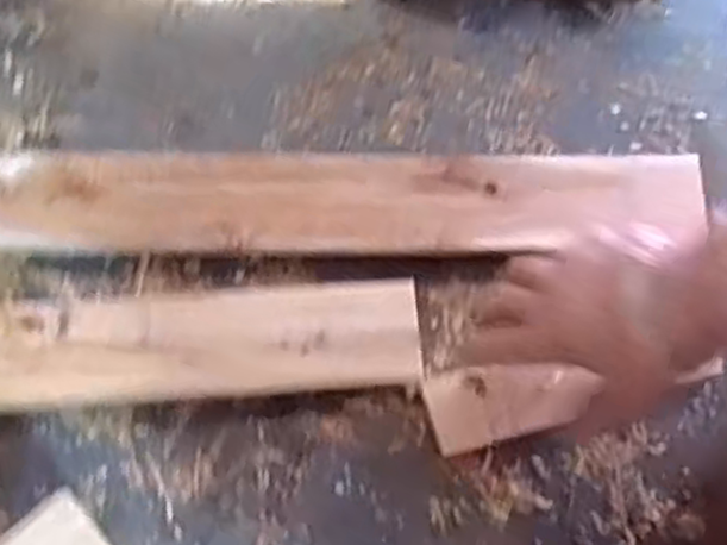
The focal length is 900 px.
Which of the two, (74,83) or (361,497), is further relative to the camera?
(74,83)

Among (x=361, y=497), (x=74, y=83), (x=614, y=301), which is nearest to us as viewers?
(x=614, y=301)

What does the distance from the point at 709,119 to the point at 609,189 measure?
102 mm

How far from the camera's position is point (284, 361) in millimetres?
590

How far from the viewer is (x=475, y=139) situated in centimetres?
65.9

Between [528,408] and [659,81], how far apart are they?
0.900 ft

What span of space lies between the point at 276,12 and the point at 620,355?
375 millimetres

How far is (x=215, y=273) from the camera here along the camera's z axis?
62.6cm

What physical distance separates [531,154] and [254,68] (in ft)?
0.72

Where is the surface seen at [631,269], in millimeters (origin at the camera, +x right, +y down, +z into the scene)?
(144, -2, 489)

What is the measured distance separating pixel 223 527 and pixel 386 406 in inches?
5.14

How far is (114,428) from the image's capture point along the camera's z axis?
0.59 metres

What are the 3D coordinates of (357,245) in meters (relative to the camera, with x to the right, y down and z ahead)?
(-0.004, -0.019, 0.624)

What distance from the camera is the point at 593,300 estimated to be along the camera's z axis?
1.631ft

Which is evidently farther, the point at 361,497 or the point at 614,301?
the point at 361,497

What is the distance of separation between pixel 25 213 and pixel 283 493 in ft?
0.85

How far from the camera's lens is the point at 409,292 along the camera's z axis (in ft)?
2.00

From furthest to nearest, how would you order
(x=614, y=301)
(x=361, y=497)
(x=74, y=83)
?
1. (x=74, y=83)
2. (x=361, y=497)
3. (x=614, y=301)

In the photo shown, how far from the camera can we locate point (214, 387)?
0.59 metres

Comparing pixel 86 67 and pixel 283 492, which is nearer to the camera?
pixel 283 492

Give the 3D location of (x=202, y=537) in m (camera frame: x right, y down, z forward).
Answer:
(-0.102, 0.168, 0.568)

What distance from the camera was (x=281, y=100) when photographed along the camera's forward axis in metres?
0.68

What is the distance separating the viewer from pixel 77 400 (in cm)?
58.2
